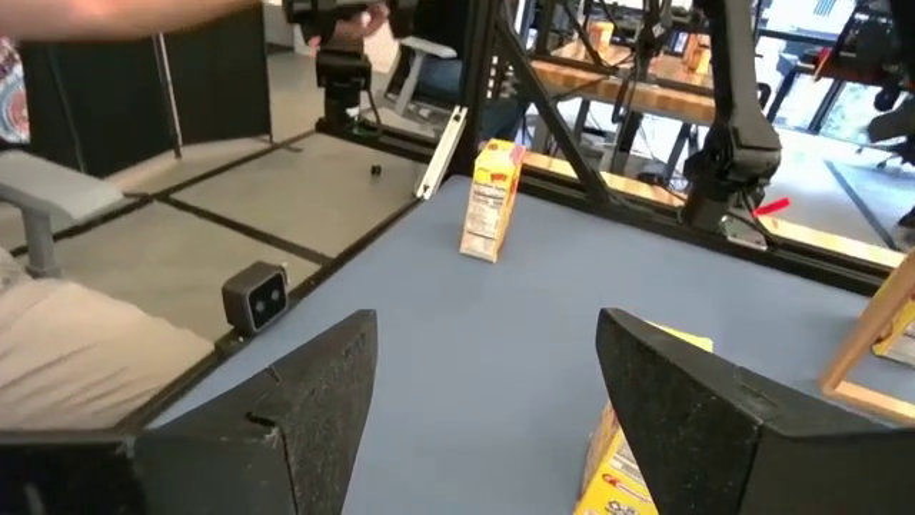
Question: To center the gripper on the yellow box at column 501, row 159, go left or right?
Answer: right

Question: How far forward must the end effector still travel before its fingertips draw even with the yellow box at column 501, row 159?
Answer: 399mm

